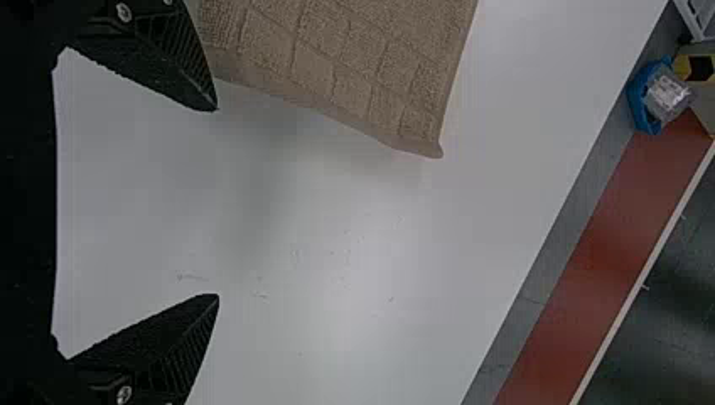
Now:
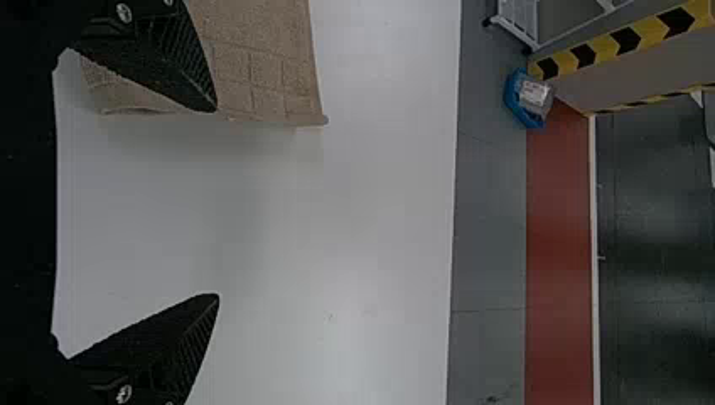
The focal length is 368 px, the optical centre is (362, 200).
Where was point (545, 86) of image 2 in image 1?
[684, 90]
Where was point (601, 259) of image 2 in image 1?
[644, 288]
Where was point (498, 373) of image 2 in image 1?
[492, 350]
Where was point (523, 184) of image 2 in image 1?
[602, 187]
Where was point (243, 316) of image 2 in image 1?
[314, 276]
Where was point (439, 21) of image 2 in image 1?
[642, 1]
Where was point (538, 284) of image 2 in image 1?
[568, 288]
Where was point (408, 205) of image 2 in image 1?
[511, 210]
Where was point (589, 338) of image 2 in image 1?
[592, 353]
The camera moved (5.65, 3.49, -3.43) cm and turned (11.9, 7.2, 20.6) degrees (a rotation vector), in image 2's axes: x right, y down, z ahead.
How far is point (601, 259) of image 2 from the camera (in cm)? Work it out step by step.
Match in image 1: (644, 288)
Lens distortion: small
With the camera's turn undone = (644, 288) rotated by (-11.9, -7.2, -20.6) degrees = (612, 265)
Shift in x = 612 - 601 = 11 px
Pixels from centre = 612 - 362 = 250 px
Depth = (focal length × move right - pixels from centre × move ahead) / shift = (368 × 5.65 - 250 × (-3.43)) / 11 = (2079.2 - (-857.5)) / 11 = 2936.7 / 11 = 267.0 cm
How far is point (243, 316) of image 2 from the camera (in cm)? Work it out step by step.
Match in image 1: (314, 276)
Lens distortion: small
With the camera's turn undone = (314, 276) rotated by (-11.9, -7.2, -20.6) degrees = (309, 384)
Shift in y = 384 - 316 = 68 px
Pixels from centre = 384 - 200 = 184 px
Depth = (focal length × move down - pixels from centre × move ahead) / shift = (368 × 3.49 - 184 × (-3.43)) / 68 = (1284.32 - (-631.12)) / 68 = 1915.44 / 68 = 28.2 cm
